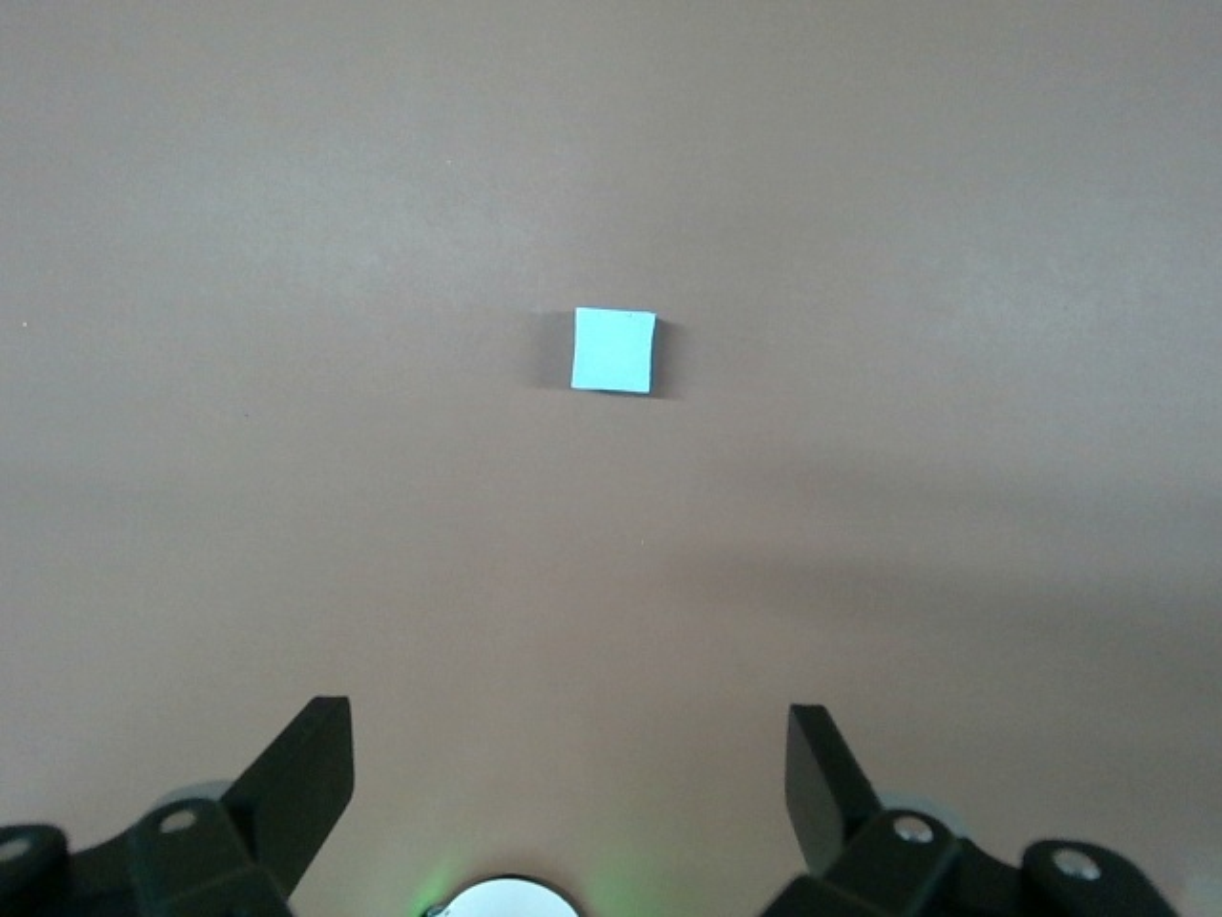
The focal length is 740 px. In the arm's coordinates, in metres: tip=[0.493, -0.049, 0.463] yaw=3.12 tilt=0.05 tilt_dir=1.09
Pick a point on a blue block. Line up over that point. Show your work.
Blue block: at (613, 352)
Where the gripper would land: (617, 467)
Gap right in the picture ~ 0.001 m
Gap up in the picture ~ 0.094 m
Picture right, in the arm's axes = (cos(yaw), sin(yaw)) = (cos(3.12), sin(3.12)) = (-1.000, 0.022)
Picture up, in the arm's axes = (-sin(yaw), cos(yaw)) = (-0.022, -1.000)
Move = gap right * picture right + gap up * picture up = 0.001 * (-1.000, 0.022) + 0.094 * (-0.022, -1.000) = (-0.003, -0.094) m
Target = tip + move = (0.493, -0.049) + (-0.003, -0.094) = (0.490, -0.143) m
Distance to move = sqrt((-0.003)**2 + (-0.094)**2) = 0.094 m
Lined up before moving (within 0.02 m)? 0.094 >= 0.02, so no
